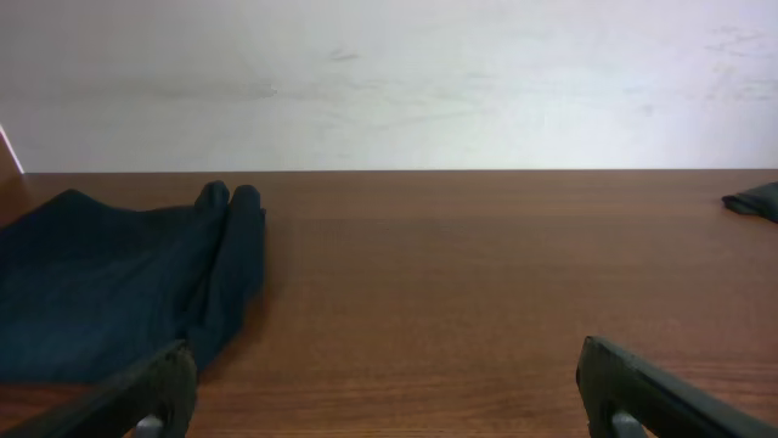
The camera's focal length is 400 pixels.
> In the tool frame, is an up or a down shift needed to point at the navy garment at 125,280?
Down
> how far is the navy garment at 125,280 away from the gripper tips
Roughly 292 millimetres
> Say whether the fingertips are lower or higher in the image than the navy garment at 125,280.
Lower
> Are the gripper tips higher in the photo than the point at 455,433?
Yes
